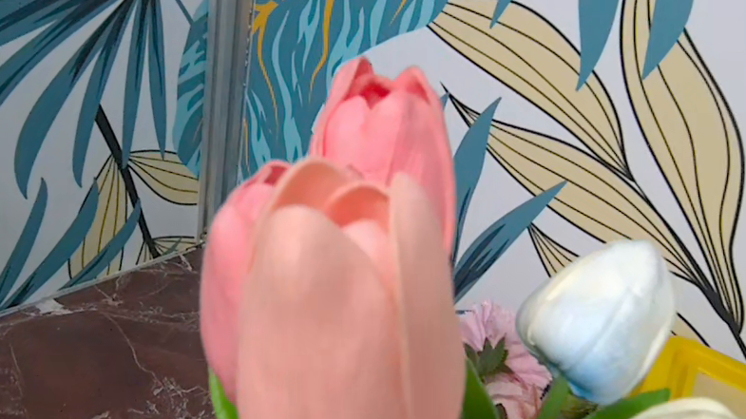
d(the bloom near (x=351, y=371), the white tulip near (x=598, y=316)): 0.102 meters
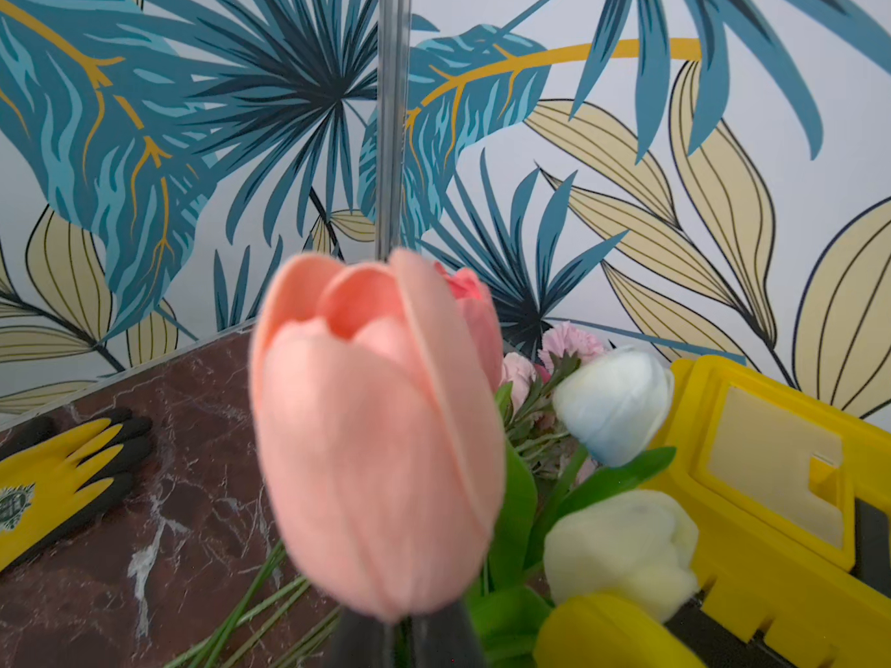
d(the bloom near (x=568, y=338), the white tulip near (x=611, y=403)): 0.283 meters
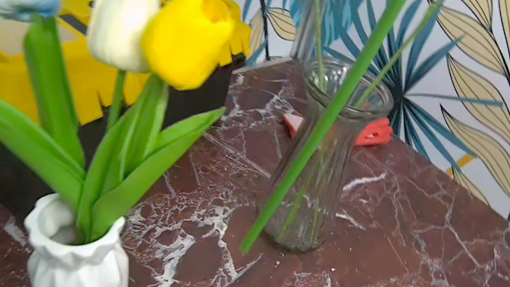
d(the white vase near (x=79, y=276), the stray tulip near (x=190, y=31)): 0.160 meters
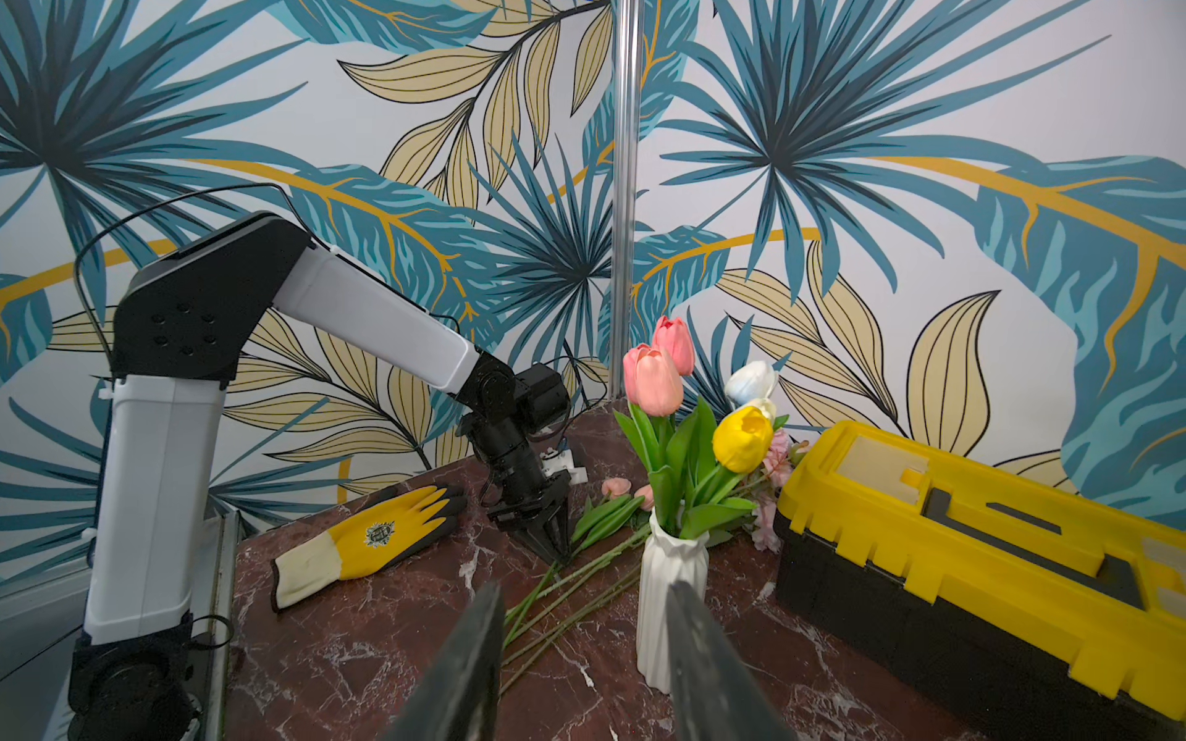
d(the pink tulip near (x=673, y=338), the white vase near (x=673, y=559)): 0.182 meters
